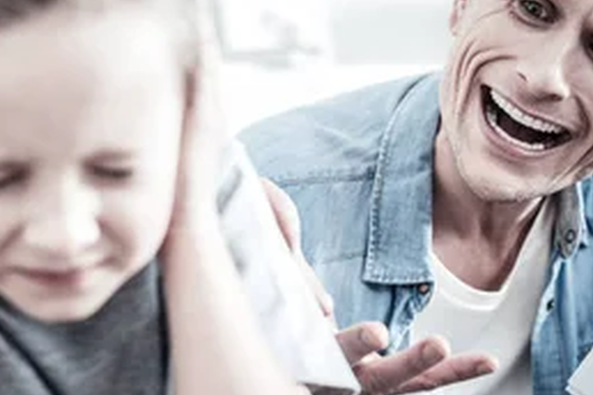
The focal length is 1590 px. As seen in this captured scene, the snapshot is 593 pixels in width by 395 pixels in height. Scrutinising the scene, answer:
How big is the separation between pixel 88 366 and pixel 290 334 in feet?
0.28

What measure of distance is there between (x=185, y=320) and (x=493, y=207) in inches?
13.8

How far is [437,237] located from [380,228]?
5 cm

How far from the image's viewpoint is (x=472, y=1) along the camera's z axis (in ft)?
2.97

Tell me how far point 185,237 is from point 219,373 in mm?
57

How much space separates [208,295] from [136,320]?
0.12 ft

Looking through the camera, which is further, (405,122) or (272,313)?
(405,122)

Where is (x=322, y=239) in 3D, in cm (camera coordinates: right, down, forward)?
(2, 2, 92)

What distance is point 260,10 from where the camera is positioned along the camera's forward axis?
143 cm

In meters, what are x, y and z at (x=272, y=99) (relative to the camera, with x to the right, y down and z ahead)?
(-0.02, -0.09, 1.47)

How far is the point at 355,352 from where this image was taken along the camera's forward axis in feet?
2.42

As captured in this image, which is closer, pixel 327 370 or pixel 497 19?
pixel 327 370

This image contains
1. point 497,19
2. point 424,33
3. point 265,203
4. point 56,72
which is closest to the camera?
point 56,72

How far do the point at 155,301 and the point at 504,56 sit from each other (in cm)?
30

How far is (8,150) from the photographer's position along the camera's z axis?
0.59m

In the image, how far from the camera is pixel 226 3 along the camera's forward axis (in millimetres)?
1235

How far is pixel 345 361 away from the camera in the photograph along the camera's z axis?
70cm

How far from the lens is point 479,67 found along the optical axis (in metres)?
0.89

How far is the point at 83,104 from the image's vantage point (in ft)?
1.96

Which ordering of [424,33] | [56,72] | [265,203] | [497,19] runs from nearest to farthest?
[56,72] → [265,203] → [497,19] → [424,33]

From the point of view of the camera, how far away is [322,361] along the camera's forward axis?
682 millimetres

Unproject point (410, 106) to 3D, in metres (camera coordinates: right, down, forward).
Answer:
(0.07, -0.06, 1.01)

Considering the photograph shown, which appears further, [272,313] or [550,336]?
[550,336]
